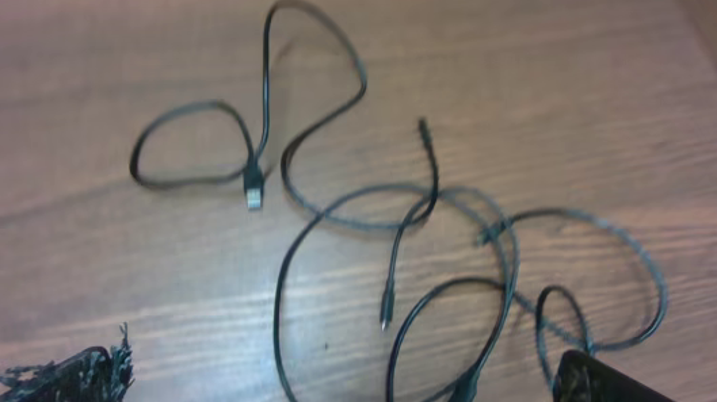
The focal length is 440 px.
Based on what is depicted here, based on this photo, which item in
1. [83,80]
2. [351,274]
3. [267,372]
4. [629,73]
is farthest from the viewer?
[629,73]

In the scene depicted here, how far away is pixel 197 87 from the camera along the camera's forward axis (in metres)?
0.413

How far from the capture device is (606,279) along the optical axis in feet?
1.276

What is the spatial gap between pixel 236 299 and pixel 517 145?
0.967 ft

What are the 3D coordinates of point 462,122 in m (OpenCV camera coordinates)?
(0.101, -0.076, 0.432)

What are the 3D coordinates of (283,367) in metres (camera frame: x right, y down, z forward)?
(-0.057, 0.128, 0.333)

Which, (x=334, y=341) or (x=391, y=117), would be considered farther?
(x=391, y=117)

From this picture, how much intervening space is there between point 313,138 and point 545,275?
0.782 feet

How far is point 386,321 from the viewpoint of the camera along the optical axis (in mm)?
352

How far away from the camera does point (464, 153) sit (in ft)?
1.376

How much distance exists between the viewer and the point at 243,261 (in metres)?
0.358

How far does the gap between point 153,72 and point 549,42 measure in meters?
0.410

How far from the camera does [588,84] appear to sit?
467 millimetres

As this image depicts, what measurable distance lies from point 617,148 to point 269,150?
34.0 centimetres

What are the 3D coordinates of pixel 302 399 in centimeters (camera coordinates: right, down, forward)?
(-4.2, 15.0, 32.6)

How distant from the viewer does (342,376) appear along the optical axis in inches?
13.18

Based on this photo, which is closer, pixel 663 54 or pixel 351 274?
pixel 351 274

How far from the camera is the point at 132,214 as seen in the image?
0.362m

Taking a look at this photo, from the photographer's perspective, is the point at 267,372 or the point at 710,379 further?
the point at 710,379

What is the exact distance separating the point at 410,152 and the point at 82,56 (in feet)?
1.072

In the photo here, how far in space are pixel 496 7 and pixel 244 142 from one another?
31.7 cm

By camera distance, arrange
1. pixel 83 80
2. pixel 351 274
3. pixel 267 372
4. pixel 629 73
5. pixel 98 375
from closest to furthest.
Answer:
pixel 98 375 < pixel 267 372 < pixel 351 274 < pixel 83 80 < pixel 629 73

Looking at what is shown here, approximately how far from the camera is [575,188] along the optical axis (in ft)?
1.374
